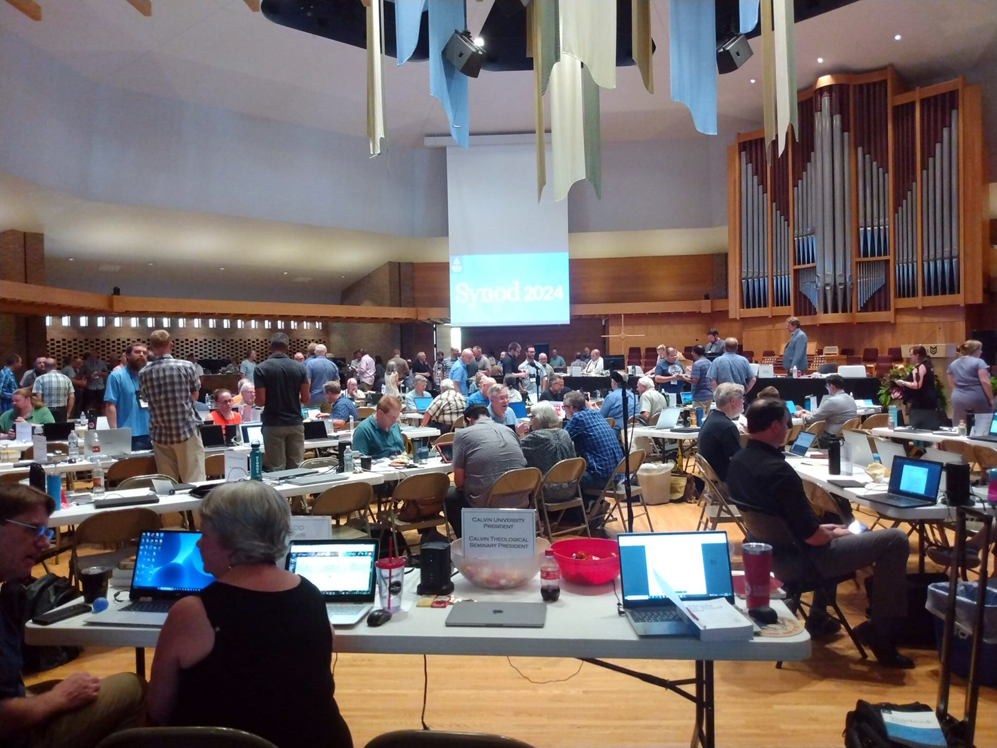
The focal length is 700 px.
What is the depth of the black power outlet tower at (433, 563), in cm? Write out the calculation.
Endpoints: (437, 538), (436, 595)
True span: about 20.5 cm
Span in pixels = sqrt((437 - 436)^2 + (595 - 538)^2) = 57 px
Depth = focal length * true span / span in pixels = 700 * 20.5 / 57 = 251.8 cm
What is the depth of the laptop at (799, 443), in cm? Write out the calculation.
Endpoints: (808, 431), (793, 455)
True span: about 21.7 cm
Span in pixels = sqrt((808 - 793)^2 + (455 - 431)^2) = 28 px
Depth = focal length * true span / span in pixels = 700 * 21.7 / 28 = 542.5 cm
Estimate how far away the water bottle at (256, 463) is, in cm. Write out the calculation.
Endpoints: (255, 440), (255, 480)
True span: about 25.4 cm
Span in pixels = 480 - 440 = 40 px
Depth = focal length * true span / span in pixels = 700 * 25.4 / 40 = 444.5 cm
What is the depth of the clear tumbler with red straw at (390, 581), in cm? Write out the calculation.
Endpoints: (391, 555), (391, 614)
True span: about 20.1 cm
Span in pixels = 614 - 555 = 59 px
Depth = focal length * true span / span in pixels = 700 * 20.1 / 59 = 238.5 cm
